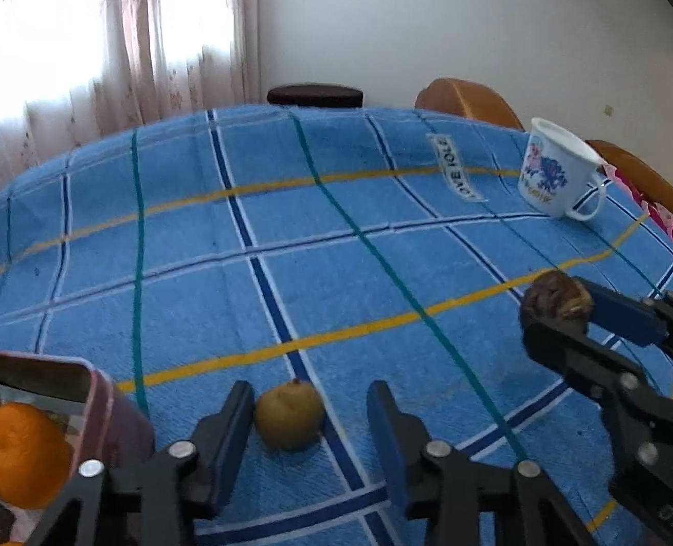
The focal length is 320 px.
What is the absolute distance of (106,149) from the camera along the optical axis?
0.740 feet

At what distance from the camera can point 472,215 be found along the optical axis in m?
0.270

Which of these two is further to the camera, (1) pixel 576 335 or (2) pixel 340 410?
(2) pixel 340 410

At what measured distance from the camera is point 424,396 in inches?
5.28

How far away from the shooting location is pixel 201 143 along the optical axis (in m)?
0.249

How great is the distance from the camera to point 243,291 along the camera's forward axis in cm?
17.4

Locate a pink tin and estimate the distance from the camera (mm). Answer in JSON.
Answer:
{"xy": [106, 396], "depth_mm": 79}

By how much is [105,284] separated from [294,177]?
6.98 inches

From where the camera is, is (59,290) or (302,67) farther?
(302,67)

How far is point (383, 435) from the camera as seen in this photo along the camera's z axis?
8.7 centimetres

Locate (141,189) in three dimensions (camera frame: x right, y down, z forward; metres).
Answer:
(-0.166, -0.078, 0.229)

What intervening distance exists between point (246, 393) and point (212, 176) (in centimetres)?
20.6

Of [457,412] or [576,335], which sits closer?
[576,335]

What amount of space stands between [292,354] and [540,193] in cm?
33.5

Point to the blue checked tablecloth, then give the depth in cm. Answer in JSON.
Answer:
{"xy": [320, 277], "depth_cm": 18.7}

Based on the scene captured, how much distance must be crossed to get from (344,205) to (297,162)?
0.212 feet

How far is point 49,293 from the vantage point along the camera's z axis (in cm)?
16.0

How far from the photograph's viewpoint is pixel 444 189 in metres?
0.300

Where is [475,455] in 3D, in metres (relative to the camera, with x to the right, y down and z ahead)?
(0.065, 0.079, 0.113)

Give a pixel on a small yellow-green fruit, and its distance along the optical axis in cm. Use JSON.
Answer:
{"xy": [290, 415], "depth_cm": 10.1}
